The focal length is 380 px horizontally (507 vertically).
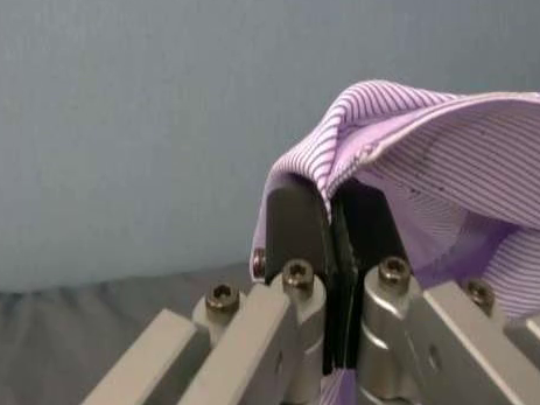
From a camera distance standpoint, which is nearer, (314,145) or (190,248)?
(314,145)

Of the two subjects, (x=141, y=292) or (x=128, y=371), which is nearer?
(x=128, y=371)

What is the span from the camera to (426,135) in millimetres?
128

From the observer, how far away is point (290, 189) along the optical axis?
12.4cm

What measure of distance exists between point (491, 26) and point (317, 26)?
207 mm

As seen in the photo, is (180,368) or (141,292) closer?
(180,368)

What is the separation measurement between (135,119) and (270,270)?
0.40 meters

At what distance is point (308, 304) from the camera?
3.62 inches

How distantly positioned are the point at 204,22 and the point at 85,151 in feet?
0.63

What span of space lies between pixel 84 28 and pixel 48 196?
18.1 cm

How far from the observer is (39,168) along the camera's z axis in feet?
1.57

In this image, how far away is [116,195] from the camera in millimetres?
502

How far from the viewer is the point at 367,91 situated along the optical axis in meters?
0.13

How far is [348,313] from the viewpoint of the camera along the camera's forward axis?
100mm

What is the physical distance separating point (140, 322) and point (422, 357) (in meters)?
0.45

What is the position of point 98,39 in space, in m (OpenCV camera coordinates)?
(-0.186, -0.133, 0.414)

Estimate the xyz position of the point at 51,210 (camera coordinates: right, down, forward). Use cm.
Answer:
(-28.4, 0.7, 50.5)

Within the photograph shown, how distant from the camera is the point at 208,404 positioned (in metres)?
0.06

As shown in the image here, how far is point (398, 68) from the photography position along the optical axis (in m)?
0.45

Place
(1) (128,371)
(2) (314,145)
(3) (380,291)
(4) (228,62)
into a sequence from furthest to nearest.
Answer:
(4) (228,62), (2) (314,145), (3) (380,291), (1) (128,371)

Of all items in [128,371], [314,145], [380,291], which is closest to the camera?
[128,371]

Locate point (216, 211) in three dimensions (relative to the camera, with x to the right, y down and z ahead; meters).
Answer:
(-0.072, 0.009, 0.524)

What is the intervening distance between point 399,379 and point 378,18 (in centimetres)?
39.1
